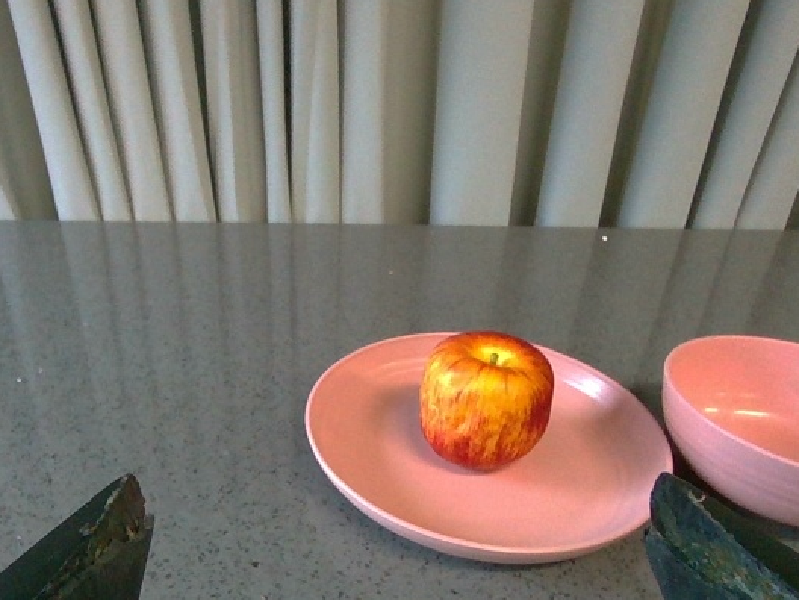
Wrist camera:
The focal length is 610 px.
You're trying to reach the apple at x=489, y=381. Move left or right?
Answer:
right
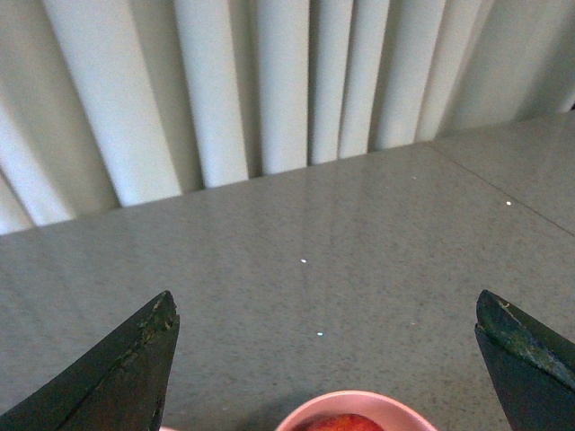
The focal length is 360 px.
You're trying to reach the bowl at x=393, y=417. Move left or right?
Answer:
right
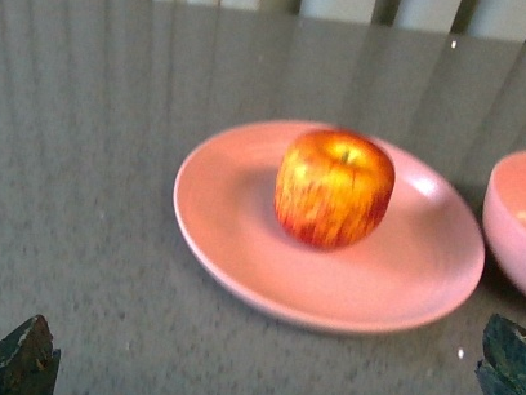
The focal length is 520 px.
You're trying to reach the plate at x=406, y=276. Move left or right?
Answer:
right
